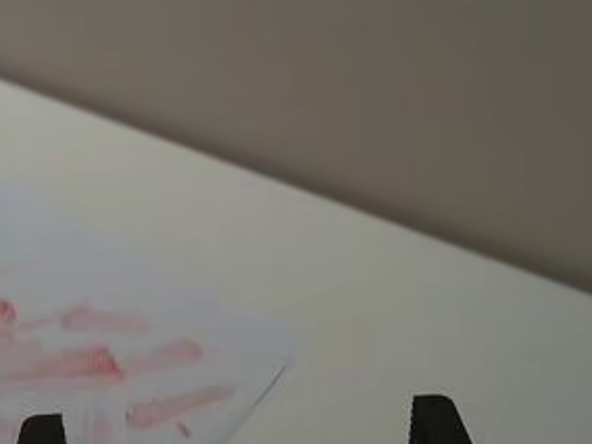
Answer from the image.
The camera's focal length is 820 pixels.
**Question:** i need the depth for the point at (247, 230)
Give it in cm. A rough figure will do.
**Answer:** approximately 37 cm

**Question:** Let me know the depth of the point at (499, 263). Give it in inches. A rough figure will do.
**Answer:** approximately 15 in

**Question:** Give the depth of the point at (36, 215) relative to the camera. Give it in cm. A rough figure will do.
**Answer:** approximately 35 cm

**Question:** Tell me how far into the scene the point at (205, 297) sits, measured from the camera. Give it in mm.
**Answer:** approximately 334 mm

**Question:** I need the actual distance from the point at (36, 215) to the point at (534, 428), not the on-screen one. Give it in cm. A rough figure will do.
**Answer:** approximately 22 cm

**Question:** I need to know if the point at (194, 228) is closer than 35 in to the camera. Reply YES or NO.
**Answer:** YES

